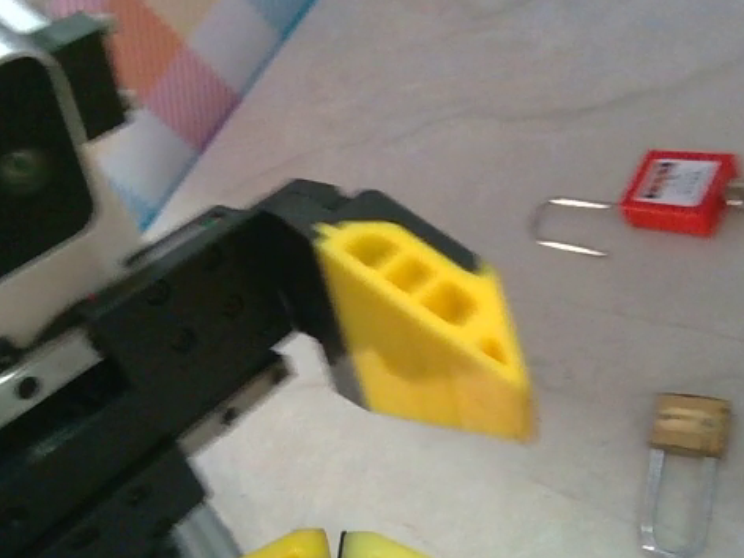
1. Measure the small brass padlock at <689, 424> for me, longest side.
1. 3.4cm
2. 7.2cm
2.
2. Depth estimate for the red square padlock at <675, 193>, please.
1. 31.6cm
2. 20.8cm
1.
